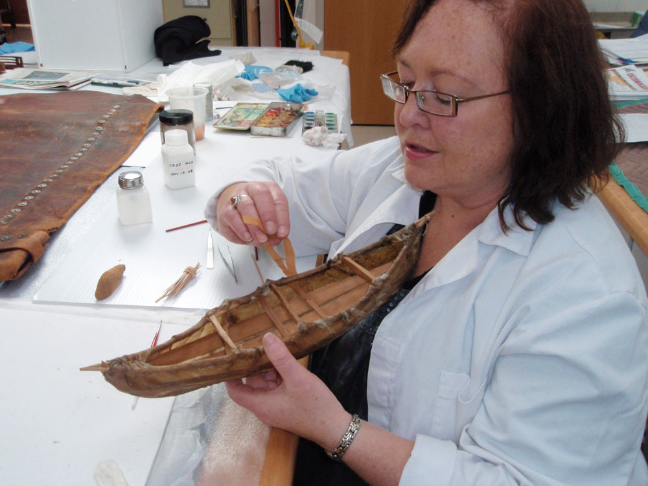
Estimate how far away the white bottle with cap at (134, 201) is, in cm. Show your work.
Endpoints: (130, 171), (136, 225)
Real span: about 17.1 cm
Span in the image = sqrt((136 - 130)^2 + (225 - 171)^2) = 54 px
Focal length: about 500 px
Depth = focal length * real span / span in the image = 500 * 17.1 / 54 = 158.3 cm
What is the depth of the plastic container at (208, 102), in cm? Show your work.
Endpoints: (198, 82), (212, 120)
Real span: about 20.1 cm
Span in the image = sqrt((212 - 198)^2 + (120 - 82)^2) = 40 px
Depth = focal length * real span / span in the image = 500 * 20.1 / 40 = 251.2 cm
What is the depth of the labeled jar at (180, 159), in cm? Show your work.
Endpoints: (175, 129), (181, 189)
Real span: about 21.7 cm
Span in the image = sqrt((181 - 175)^2 + (189 - 129)^2) = 60 px
Depth = focal length * real span / span in the image = 500 * 21.7 / 60 = 180.8 cm
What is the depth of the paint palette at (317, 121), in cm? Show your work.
Endpoints: (302, 122), (337, 121)
Real span: about 17.0 cm
Span in the image = sqrt((337 - 302)^2 + (122 - 121)^2) = 35 px
Depth = focal length * real span / span in the image = 500 * 17.0 / 35 = 242.9 cm
